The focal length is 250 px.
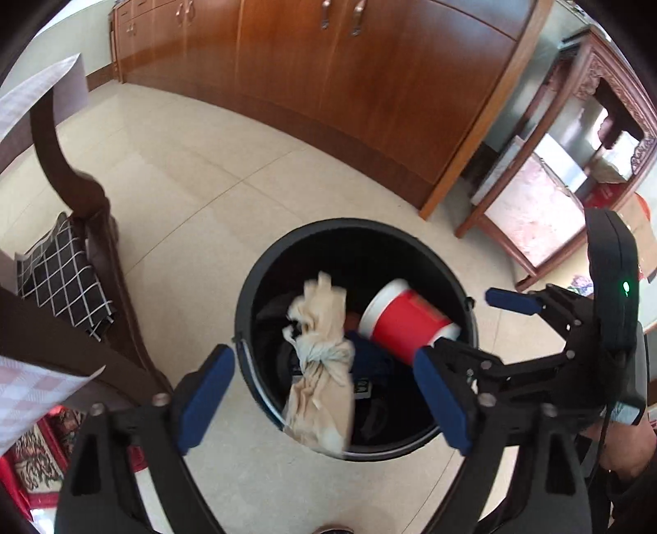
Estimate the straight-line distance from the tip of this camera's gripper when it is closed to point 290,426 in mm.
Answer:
77

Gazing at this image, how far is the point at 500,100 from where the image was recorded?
1.033 feet

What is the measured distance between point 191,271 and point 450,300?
463 mm

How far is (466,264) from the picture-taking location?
62.6 centimetres

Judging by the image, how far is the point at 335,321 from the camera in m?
0.206

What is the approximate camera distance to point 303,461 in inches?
13.54

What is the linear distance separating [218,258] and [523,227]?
78.8 centimetres

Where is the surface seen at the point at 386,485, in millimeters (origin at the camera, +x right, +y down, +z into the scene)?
(120, 378, 337)

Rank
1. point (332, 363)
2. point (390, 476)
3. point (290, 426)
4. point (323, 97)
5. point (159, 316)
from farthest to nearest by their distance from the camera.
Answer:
point (323, 97) > point (159, 316) > point (390, 476) > point (332, 363) > point (290, 426)

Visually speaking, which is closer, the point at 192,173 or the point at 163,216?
the point at 163,216

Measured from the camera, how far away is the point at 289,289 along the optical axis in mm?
327

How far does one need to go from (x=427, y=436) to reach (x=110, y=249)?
55.9 cm

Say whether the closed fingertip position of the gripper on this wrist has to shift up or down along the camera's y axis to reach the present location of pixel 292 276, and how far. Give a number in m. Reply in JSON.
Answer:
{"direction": "up", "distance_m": 0.040}

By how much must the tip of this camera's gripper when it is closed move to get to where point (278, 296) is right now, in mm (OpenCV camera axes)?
(-52, -15, 176)

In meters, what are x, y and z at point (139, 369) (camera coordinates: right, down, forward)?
(-0.236, 0.115, 0.250)

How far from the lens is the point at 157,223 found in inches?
19.87

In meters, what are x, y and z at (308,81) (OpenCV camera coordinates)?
(-0.034, -0.562, 0.549)

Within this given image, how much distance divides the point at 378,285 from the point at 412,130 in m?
0.429

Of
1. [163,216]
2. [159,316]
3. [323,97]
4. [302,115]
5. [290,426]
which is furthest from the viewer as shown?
[302,115]

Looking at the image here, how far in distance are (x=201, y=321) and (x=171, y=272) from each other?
0.131 m

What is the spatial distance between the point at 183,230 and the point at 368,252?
0.434 metres

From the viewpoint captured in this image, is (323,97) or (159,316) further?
(323,97)

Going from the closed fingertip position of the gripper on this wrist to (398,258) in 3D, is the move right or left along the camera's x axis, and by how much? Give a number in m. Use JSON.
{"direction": "right", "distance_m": 0.096}

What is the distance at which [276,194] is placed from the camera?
60.7 centimetres

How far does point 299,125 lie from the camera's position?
0.696 meters

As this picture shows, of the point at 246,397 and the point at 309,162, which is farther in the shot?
the point at 309,162

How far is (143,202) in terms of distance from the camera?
52.7 cm
